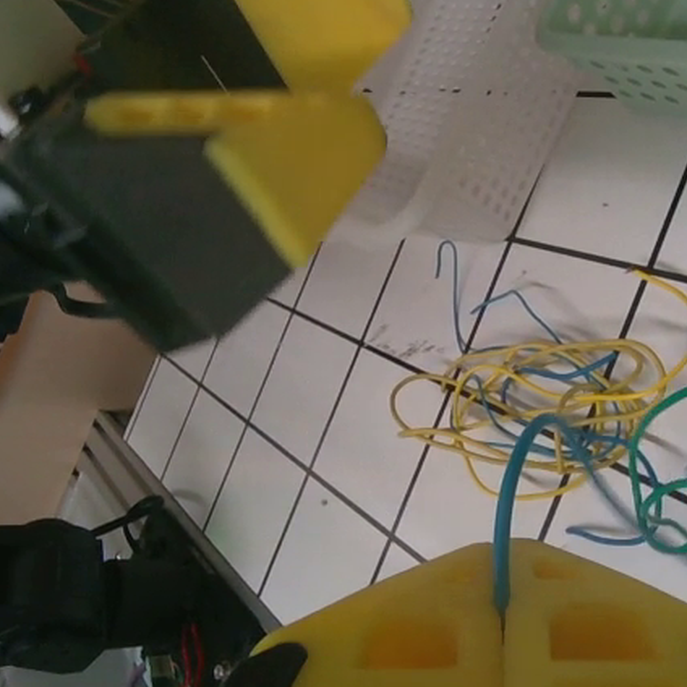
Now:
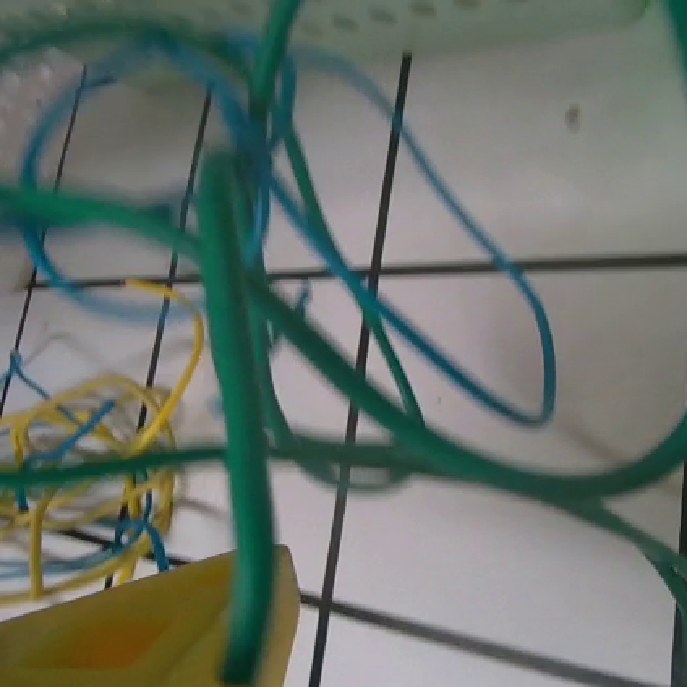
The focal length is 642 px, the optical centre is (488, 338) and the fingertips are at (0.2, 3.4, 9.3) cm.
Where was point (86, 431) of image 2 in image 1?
[588, 370]
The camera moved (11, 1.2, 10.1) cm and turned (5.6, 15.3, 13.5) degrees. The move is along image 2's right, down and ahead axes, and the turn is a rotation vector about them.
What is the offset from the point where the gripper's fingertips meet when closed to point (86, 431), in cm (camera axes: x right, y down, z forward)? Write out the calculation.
Same point in image 1: (588, 370)
Lens distortion: small
Without the rotation = (588, 370) rotated by (-5.6, -15.3, -13.5) degrees = (429, 429)
Shift in x = 429 - 86 = 343 px
Pixels from centre = 429 - 488 = -59 px
Depth = (focal length · move right - pixels from centre · move ahead) / shift = (642 · 11 - (-59) · 10.1) / 343 = (7062 - (-595.9)) / 343 = 7657.9 / 343 = 22.3 cm
Right of the camera ≈ -14.1 cm
Down from the camera ≈ 3.3 cm
Offset = (right, down, depth) - fingertips = (-14.1, 3.3, 22.3) - (0.2, 3.4, 9.3) = (-14.3, -0.1, 13.0) cm
Would the fingertips close on that exact spot? no
